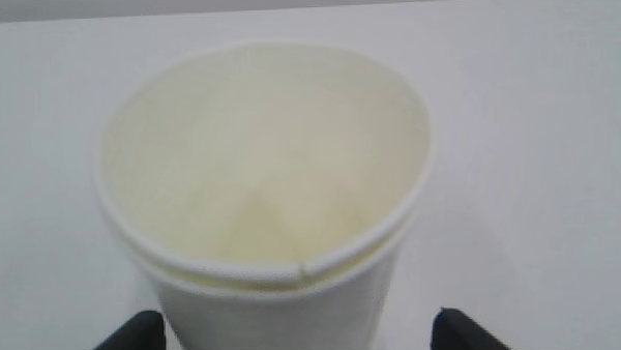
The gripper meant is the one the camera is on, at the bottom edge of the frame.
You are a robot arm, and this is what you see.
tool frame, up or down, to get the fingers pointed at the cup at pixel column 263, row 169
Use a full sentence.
In the end effector's frame, the vertical direction toward the cup at pixel column 263, row 169 is up.
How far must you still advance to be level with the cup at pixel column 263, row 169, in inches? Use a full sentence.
In the pointing direction, the distance still to close between the jaws and the cup at pixel column 263, row 169 is 1.7 inches.
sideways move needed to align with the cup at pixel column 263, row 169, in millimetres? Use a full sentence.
The side-to-side move that centers the gripper on the cup at pixel column 263, row 169 is 10 millimetres to the left.
